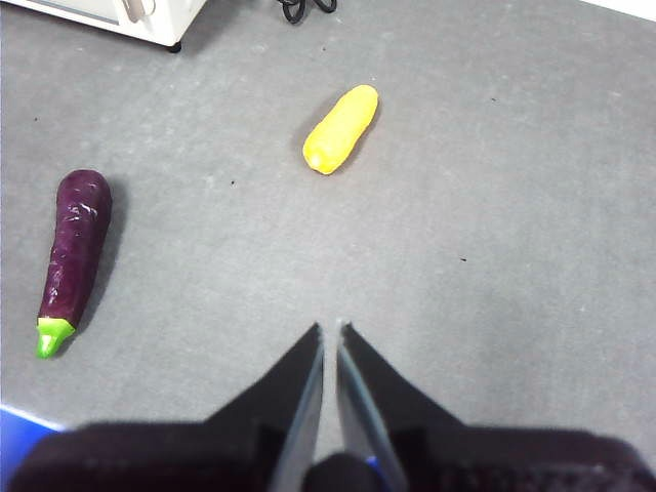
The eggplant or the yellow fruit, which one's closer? eggplant
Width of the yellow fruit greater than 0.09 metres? no
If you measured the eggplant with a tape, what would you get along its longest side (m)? 0.152
